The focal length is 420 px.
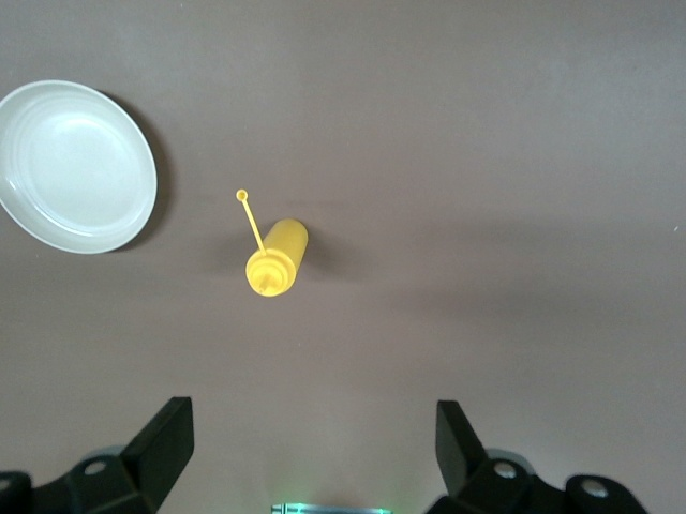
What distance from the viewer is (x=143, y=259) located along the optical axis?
0.540 metres

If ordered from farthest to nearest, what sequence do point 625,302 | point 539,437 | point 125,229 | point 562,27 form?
point 539,437, point 625,302, point 125,229, point 562,27

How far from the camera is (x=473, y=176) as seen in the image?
505mm

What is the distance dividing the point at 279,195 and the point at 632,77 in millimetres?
435

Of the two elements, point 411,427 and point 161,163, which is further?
point 411,427

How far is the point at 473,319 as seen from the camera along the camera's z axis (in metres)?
0.563

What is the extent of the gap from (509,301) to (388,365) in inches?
7.37

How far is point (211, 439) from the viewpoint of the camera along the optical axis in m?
0.626

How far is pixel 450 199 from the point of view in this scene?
0.513 metres

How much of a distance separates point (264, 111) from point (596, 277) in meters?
0.475

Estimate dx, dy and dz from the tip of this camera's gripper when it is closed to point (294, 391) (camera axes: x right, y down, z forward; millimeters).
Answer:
(-64, 132, 435)

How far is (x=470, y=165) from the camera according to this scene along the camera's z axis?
501 mm

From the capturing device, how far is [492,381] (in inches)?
23.35

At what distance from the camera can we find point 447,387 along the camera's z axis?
596 mm

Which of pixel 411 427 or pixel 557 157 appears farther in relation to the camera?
pixel 411 427

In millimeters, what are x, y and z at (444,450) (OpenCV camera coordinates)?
(32, 63, 136)

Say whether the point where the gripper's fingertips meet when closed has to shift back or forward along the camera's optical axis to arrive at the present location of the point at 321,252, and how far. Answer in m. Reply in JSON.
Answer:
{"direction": "forward", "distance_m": 0.371}

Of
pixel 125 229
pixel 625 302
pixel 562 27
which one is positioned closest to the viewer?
pixel 562 27

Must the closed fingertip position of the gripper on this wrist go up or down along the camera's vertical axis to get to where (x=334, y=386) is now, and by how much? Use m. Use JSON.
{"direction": "down", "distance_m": 0.123}

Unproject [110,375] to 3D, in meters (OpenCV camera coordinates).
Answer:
(-0.338, 0.168, 0.592)

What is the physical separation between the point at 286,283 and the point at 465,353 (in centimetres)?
31.2

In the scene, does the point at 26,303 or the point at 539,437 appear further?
the point at 539,437

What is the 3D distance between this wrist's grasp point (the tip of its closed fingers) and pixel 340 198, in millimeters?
375

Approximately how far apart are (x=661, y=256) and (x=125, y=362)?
0.743 m

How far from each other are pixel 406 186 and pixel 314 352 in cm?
25.9

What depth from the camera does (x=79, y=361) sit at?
0.585m

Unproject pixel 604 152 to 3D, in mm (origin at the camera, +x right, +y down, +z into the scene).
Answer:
(312, -129, 497)
